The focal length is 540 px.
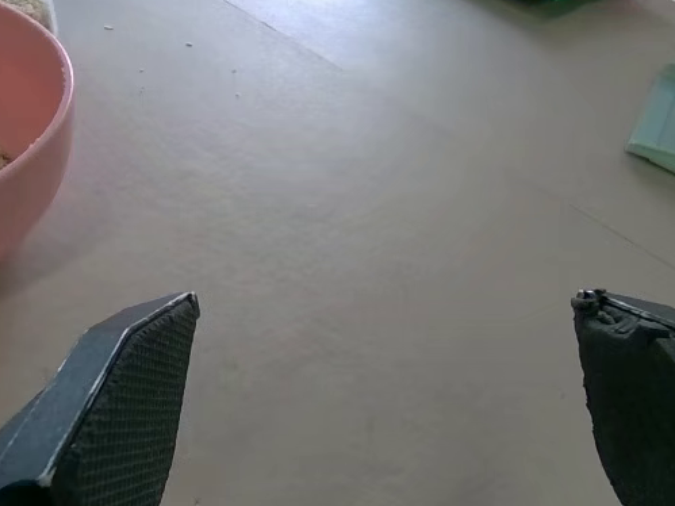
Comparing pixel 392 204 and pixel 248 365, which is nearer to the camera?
pixel 248 365

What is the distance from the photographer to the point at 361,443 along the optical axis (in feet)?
0.568

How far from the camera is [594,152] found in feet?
1.082

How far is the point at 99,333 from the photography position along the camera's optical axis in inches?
2.96

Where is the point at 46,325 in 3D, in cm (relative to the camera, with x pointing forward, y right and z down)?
(18.1, -9.9, 2.5)

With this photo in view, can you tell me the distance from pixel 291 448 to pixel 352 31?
298mm

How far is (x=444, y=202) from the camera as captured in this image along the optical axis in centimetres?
26.8

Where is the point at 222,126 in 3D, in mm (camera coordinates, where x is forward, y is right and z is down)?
(276, -58, -64)

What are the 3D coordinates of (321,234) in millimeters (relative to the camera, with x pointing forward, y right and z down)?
(237, -7, -8)

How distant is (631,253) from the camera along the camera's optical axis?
10.58 inches

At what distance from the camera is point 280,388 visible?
7.21 inches

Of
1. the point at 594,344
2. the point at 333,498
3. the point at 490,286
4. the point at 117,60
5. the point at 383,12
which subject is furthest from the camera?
the point at 383,12

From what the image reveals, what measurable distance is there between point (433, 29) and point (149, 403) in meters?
0.389

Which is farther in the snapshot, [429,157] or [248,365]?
[429,157]

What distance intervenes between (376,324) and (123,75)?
198 mm

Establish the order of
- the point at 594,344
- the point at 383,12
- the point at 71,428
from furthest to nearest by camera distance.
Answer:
the point at 383,12 > the point at 594,344 > the point at 71,428

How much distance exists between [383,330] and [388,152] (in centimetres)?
11.6

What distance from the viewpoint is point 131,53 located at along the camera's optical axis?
1.007 feet

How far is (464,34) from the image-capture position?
40.6cm

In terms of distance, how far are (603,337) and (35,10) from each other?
1.079ft

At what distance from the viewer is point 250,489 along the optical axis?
0.156m

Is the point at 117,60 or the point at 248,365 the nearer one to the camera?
the point at 248,365

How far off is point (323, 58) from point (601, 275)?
0.682 ft
